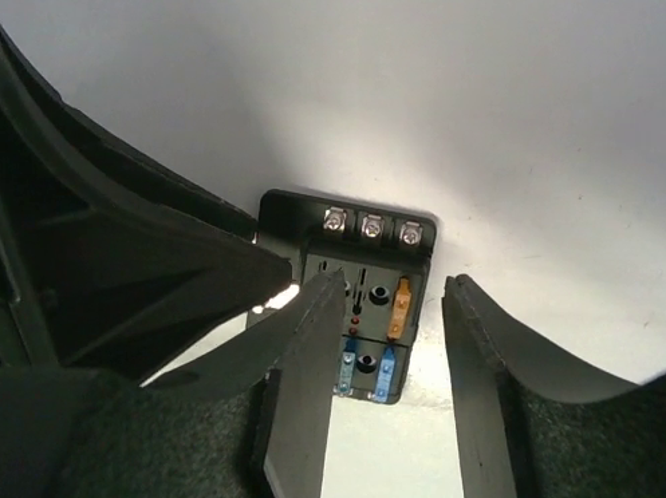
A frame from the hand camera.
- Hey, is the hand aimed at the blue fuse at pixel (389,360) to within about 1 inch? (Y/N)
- N
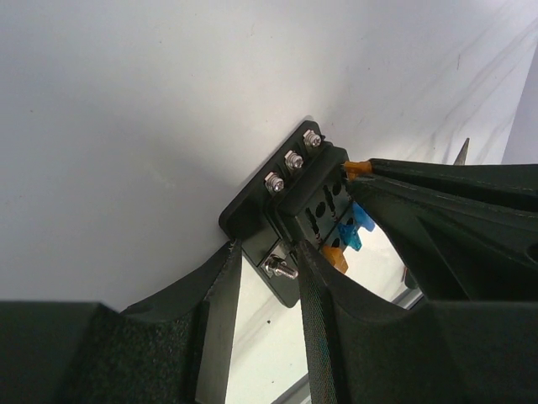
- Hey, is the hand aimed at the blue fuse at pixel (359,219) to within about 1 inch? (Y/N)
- N
